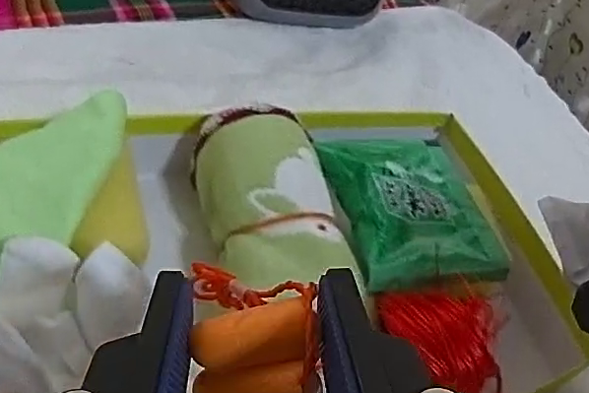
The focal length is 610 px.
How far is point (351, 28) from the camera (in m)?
0.433
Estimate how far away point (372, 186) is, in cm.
22.9
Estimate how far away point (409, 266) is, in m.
0.212
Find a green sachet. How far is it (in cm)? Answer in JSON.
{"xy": [419, 229], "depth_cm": 23.0}
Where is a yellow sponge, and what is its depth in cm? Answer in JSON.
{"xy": [117, 220], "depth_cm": 20.5}
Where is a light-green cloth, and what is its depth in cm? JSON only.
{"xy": [260, 170], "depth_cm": 21.9}
